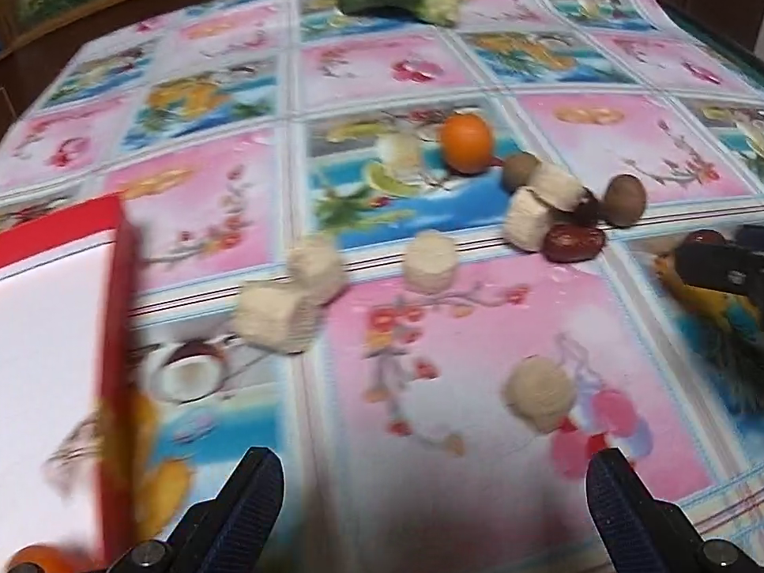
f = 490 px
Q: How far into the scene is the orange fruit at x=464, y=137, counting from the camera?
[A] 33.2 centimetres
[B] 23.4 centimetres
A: [B]
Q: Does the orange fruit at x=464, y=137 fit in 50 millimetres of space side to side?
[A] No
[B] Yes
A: [B]
